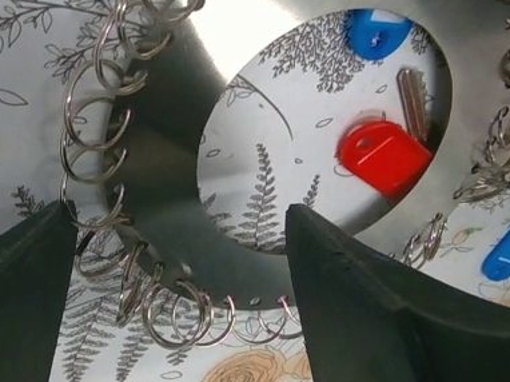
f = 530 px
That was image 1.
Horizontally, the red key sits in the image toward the right.
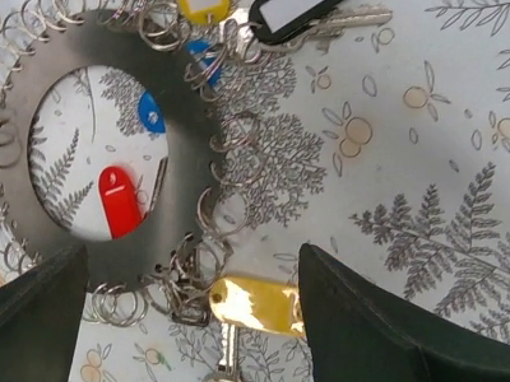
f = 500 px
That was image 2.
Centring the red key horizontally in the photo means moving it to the right.
